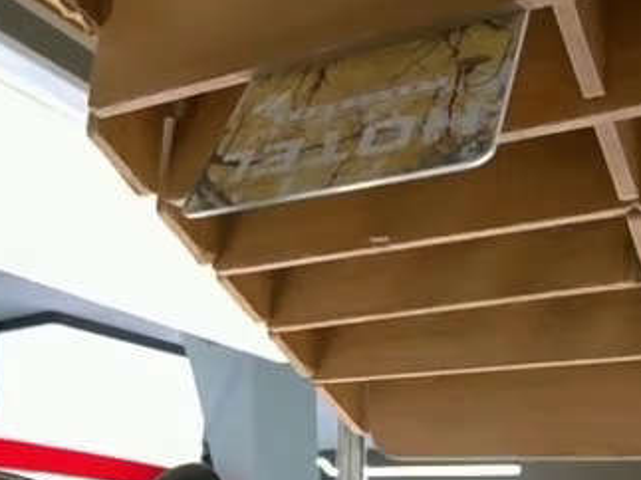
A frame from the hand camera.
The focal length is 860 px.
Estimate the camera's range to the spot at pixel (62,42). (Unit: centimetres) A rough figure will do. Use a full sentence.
The camera is separated from the spot at pixel (62,42) by 29 cm.

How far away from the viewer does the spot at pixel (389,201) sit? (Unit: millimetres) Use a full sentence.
Measured from the camera, the spot at pixel (389,201) is 189 mm away.

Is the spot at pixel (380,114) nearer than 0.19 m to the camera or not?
yep

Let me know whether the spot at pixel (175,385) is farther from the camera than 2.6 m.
yep

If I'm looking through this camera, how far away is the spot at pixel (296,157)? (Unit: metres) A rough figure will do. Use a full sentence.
The distance from the camera to the spot at pixel (296,157) is 0.13 m.

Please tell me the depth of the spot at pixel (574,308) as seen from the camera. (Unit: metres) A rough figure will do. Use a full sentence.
Seen from the camera, the spot at pixel (574,308) lies at a depth of 0.21 m.

